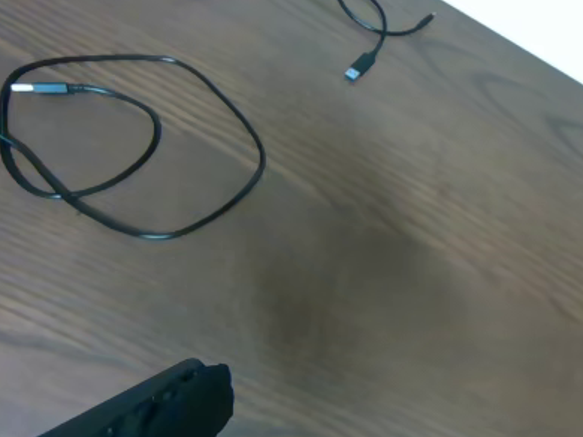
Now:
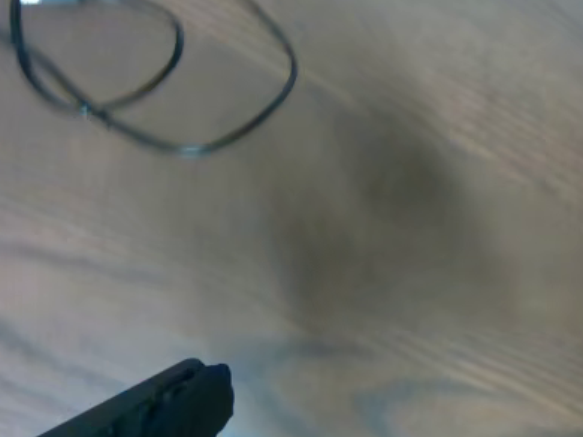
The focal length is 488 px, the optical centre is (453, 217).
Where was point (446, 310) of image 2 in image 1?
[392, 393]
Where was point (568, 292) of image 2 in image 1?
[509, 376]
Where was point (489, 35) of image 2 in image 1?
[444, 135]
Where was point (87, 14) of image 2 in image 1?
[71, 108]
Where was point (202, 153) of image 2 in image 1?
[168, 239]
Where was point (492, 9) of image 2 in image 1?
[447, 112]
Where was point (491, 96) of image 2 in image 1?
[443, 191]
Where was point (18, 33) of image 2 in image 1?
[4, 125]
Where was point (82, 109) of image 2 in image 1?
[55, 197]
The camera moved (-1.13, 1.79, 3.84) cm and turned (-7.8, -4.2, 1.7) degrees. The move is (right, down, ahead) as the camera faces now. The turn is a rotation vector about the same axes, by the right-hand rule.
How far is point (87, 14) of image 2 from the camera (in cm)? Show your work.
In image 1: (71, 108)
Lens distortion: too large to triangulate
Depth ≈ 35.5 cm
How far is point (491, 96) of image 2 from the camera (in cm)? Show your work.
In image 1: (443, 191)
Lens distortion: small
Without the rotation = (443, 191) rotated by (7.8, 4.2, -1.7) degrees = (477, 123)
Shift in y = 123 - 96 = 27 px
Pixels from centre = 123 - 217 = -94 px
Depth = (focal length · move down - pixels from centre · move ahead) / shift = (488 · 1.79 - (-94) · 3.84) / 27 = (873.52 - (-360.96)) / 27 = 1234.48 / 27 = 45.7 cm
